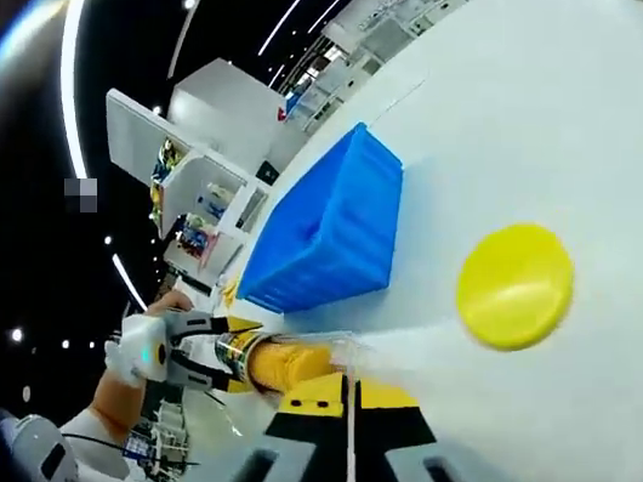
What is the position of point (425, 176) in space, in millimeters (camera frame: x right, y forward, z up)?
(100, 232, 65)

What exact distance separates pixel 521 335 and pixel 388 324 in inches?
3.99

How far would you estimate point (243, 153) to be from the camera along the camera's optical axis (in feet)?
9.635

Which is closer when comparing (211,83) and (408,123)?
(408,123)

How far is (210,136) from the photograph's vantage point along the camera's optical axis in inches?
111.38

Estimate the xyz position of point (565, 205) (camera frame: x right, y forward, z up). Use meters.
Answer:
(0.134, 0.093, 0.022)

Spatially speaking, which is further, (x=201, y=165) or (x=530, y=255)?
(x=201, y=165)

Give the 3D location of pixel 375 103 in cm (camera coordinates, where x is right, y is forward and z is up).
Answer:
(12.3, 55.8, 34.1)

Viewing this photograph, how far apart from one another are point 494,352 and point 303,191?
1.020 ft

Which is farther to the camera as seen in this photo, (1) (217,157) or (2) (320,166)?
(1) (217,157)

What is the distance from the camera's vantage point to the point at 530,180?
122 millimetres

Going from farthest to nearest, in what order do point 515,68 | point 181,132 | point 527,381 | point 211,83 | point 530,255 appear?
point 211,83, point 181,132, point 515,68, point 530,255, point 527,381

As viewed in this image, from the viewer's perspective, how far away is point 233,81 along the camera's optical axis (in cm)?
289.9

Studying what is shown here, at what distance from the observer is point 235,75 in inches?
116.72

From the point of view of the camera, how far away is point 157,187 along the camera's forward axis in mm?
1142

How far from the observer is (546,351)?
7.3 cm

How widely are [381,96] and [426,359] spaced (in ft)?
2.020

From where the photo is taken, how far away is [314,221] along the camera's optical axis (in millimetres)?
402

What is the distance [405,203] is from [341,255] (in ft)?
0.336

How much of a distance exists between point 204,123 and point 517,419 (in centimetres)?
343.8

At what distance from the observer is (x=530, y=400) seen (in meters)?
0.067

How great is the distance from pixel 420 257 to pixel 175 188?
1388 millimetres

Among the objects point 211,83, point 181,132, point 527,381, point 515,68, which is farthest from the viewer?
point 211,83
